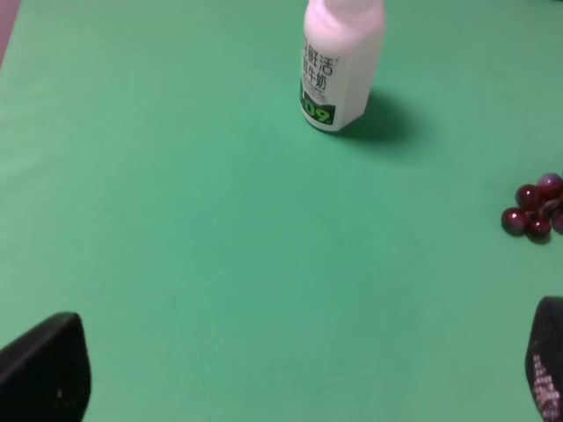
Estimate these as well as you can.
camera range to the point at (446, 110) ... 18 inches
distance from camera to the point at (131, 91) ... 18 inches
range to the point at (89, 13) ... 20 inches
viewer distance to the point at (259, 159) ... 17 inches
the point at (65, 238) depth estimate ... 16 inches
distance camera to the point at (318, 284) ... 16 inches
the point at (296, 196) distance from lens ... 17 inches
